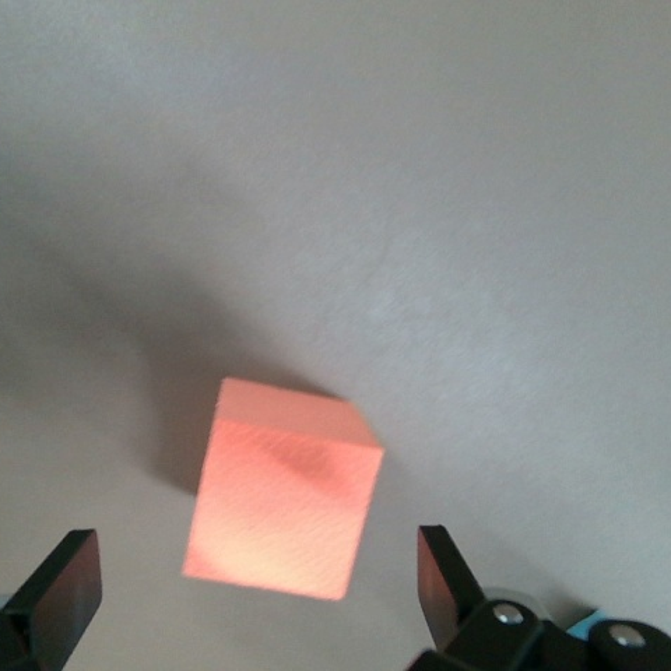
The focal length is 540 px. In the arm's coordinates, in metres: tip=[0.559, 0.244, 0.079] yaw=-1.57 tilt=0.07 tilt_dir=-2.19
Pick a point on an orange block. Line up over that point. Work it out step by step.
Orange block: pixel (294, 457)
Going straight down, the gripper lands at: (259, 499)
Gap right in the image ≈ 0.012 m
Gap up in the image ≈ 0.015 m
Image right, in the arm's axes = (cos(yaw), sin(yaw)) = (cos(-1.57), sin(-1.57)) = (0.001, -1.000)
Image up, in the arm's axes = (-sin(yaw), cos(yaw)) = (1.000, 0.001)
Move = gap right × image right + gap up × image up = 0.012 × (0.001, -1.000) + 0.015 × (1.000, 0.001) = (0.015, -0.012) m
Goal = tip + move = (0.559, 0.244) + (0.015, -0.012) = (0.574, 0.232) m
Distance to move = √(0.015² + (-0.012)²) = 0.019 m
Already lined up (within 0.02 m)? 0.019 < 0.02, so yes
